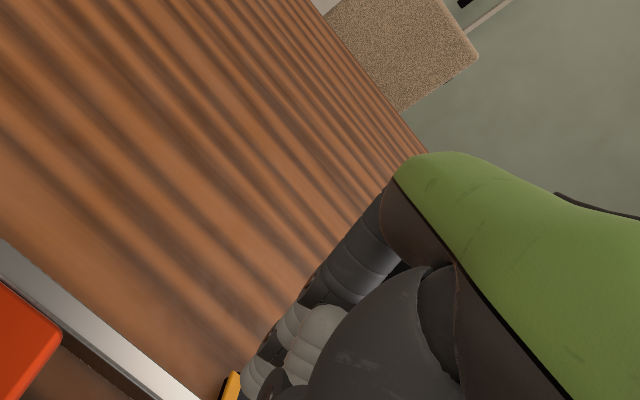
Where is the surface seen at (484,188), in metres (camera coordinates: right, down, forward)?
(0.032, -0.002, 0.100)

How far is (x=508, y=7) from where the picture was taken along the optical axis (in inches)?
114.94

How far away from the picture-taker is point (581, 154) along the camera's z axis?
3304mm

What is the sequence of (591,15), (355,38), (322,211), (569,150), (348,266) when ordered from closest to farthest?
1. (348,266)
2. (322,211)
3. (355,38)
4. (591,15)
5. (569,150)

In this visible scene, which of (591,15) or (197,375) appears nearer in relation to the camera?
(197,375)

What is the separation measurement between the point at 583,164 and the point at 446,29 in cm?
210.7

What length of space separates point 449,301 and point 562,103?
3.450 meters

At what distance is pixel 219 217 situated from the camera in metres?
0.409

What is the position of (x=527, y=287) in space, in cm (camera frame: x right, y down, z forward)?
(2.8, 1.2, 7.0)

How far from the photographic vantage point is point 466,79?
3.154m

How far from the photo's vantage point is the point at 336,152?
0.689m

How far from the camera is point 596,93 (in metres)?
3.099

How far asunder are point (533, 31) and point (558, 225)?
327.3 centimetres

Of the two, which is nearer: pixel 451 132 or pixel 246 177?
pixel 246 177

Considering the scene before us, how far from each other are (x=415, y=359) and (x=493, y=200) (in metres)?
0.032

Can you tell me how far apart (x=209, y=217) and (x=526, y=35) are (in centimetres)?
303.7

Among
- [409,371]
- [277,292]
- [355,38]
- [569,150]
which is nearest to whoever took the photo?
[409,371]

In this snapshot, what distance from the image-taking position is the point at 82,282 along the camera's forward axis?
11.04 inches

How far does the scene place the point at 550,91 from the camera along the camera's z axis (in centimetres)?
312.7

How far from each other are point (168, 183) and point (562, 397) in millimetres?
353

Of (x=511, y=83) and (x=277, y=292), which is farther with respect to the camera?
(x=511, y=83)

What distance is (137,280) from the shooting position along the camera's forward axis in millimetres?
311

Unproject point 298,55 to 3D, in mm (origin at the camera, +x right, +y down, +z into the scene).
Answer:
(-32, -217, 777)
